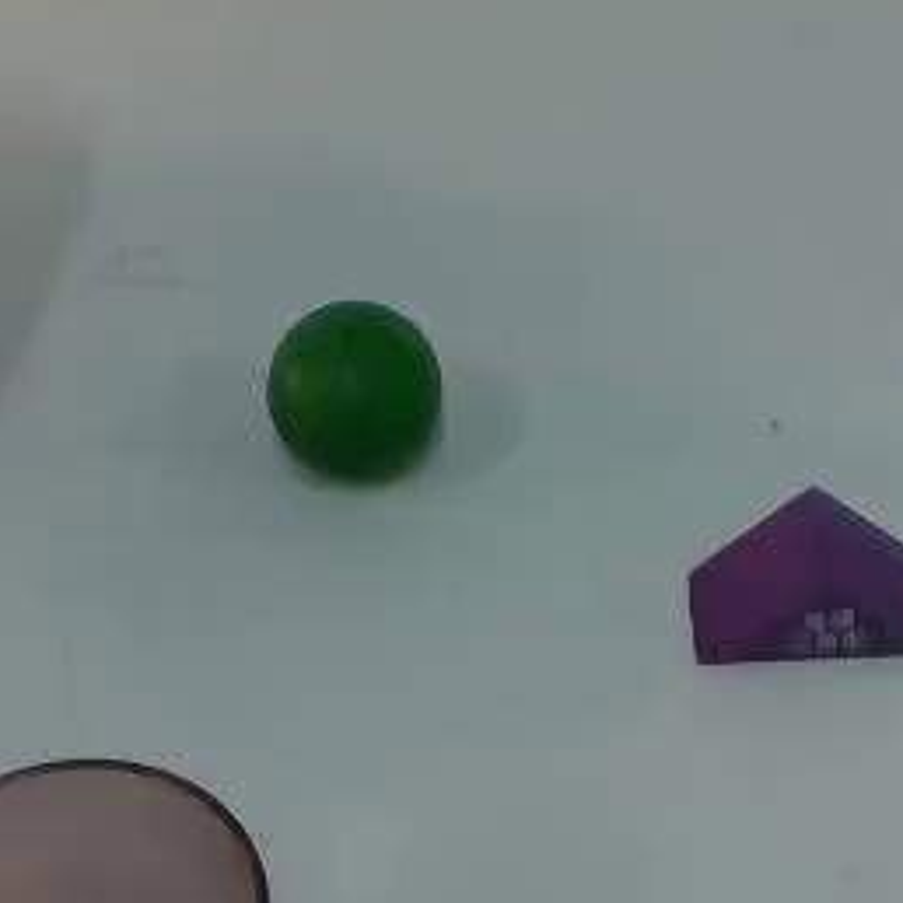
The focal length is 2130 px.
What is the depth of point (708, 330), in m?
0.579
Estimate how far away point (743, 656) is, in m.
0.499
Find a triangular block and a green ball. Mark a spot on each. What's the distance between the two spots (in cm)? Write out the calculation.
Triangular block: pixel (820, 589), depth ~ 47.6 cm
Green ball: pixel (355, 390), depth ~ 52.3 cm
Gap in the image plane ~ 11.8 cm
Depth gap = 52.3 - 47.6 = 4.7 cm
Distance = sqrt(gap in the image plane**2 + depth gap**2) = sqrt(11.8**2 + 4.7**2) = 12.7 cm
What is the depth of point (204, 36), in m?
0.681
